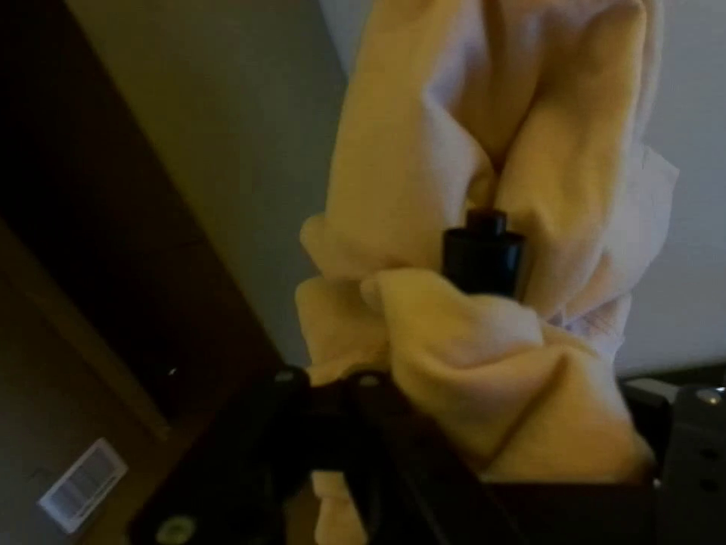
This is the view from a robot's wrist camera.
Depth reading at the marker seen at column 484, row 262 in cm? 13.7 centimetres.
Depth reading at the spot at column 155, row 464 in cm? 60.5 centimetres.
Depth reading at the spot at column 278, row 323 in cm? 63.9 centimetres.
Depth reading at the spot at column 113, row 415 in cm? 59.0 centimetres.
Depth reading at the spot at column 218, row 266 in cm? 60.3 centimetres.
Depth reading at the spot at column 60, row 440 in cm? 54.5 centimetres.
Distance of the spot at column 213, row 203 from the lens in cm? 55.3 centimetres.
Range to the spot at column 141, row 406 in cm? 61.0 centimetres.
